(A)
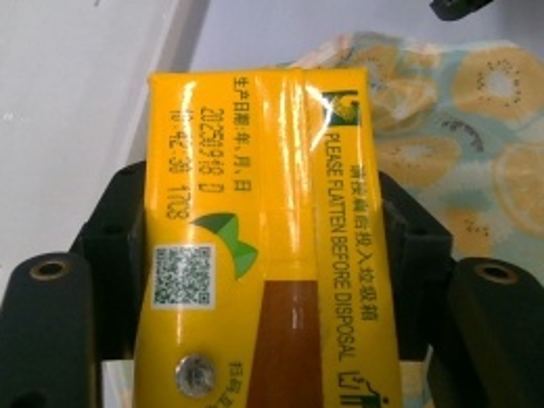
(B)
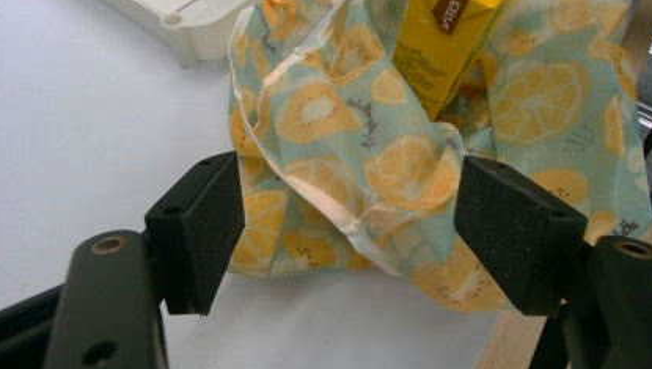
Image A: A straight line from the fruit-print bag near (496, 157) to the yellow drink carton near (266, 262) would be 0.174 m long.
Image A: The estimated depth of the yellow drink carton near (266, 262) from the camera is 0.087 m.
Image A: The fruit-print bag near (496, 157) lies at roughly 0.223 m from the camera.
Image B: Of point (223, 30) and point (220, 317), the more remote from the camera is point (223, 30).
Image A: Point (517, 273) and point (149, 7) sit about 0.318 m from each other.
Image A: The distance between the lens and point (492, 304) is 0.072 m.
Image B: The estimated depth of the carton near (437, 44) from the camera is 0.178 m.
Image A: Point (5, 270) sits 0.257 m from the camera.
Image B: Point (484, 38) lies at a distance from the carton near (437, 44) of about 0.039 m.
